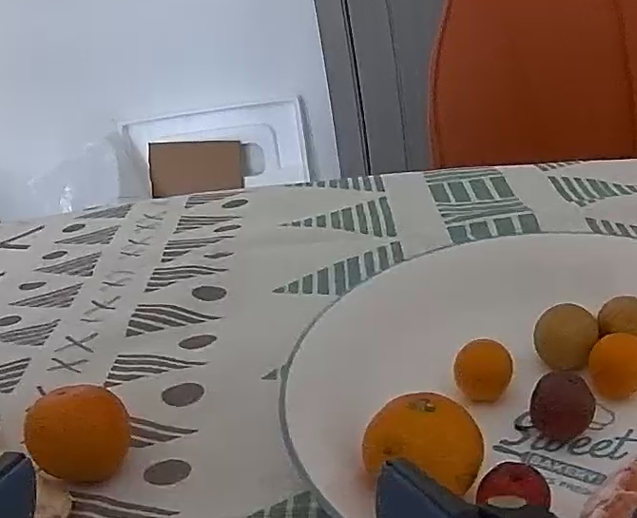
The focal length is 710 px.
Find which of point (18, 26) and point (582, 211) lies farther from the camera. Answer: point (18, 26)
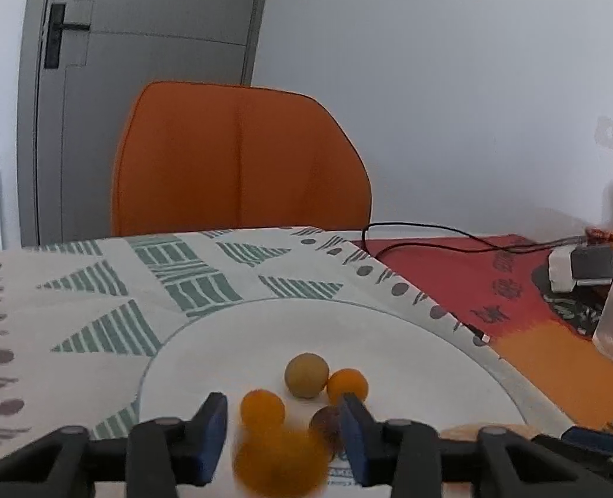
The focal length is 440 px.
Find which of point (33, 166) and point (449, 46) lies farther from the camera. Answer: point (33, 166)
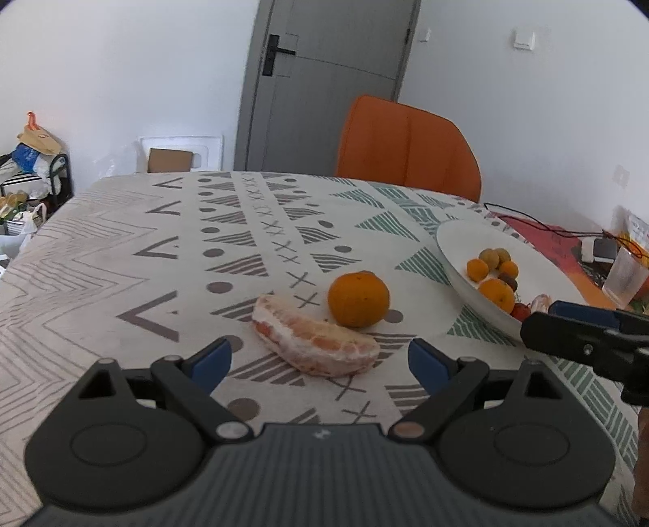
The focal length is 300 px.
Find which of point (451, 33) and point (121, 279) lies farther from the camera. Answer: point (451, 33)
